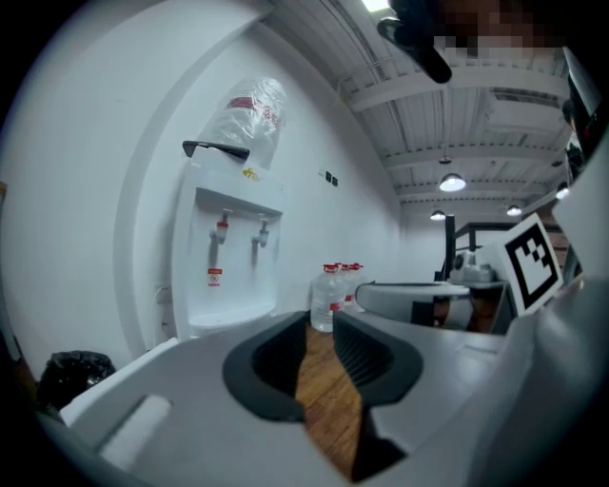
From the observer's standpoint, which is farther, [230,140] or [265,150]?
[265,150]

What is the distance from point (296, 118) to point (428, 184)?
414.9cm

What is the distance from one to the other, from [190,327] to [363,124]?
290.5 cm

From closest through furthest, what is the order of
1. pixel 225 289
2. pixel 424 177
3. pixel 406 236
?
pixel 225 289, pixel 424 177, pixel 406 236

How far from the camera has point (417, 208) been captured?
3948 millimetres

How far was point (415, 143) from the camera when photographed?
6.354 ft

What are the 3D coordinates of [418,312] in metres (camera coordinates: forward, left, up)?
(0.086, -0.085, -0.055)

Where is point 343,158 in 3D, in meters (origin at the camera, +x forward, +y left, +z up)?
(1.488, -0.417, 0.953)

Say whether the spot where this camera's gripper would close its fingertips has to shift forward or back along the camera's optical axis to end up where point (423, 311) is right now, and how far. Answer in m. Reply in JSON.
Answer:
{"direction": "back", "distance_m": 0.027}

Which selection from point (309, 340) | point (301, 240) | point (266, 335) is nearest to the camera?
point (266, 335)

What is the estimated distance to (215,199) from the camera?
282 millimetres

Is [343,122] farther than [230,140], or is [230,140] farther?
[343,122]

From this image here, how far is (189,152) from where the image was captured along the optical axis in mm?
233

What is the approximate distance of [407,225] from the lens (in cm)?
404.1

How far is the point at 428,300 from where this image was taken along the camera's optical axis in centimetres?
8.4

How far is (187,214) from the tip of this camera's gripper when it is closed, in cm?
29.0

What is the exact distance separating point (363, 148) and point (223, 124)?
2345 millimetres

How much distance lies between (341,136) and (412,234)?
3950 mm

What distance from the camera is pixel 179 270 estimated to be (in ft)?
0.723

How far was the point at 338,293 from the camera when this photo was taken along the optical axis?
98.2 cm

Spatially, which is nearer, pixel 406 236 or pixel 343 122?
pixel 343 122

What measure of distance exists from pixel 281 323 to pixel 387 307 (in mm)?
87

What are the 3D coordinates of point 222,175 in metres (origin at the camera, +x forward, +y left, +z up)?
(0.274, 0.188, 0.146)

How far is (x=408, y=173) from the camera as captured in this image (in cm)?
291.1

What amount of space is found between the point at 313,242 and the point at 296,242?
0.189 m

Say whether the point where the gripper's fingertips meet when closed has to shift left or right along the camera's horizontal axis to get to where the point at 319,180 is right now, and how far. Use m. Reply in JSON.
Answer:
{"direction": "right", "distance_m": 0.100}

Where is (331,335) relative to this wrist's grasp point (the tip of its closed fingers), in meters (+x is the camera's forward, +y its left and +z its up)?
(0.772, -0.164, -0.605)
